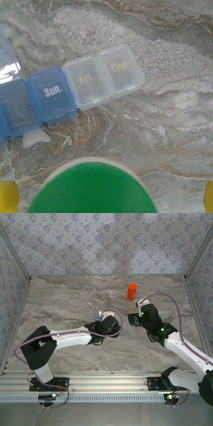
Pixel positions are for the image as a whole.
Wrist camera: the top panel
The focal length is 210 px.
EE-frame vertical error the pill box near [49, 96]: up: 17 millimeters
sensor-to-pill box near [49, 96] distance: 156 millimeters
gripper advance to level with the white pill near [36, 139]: 74 millimeters
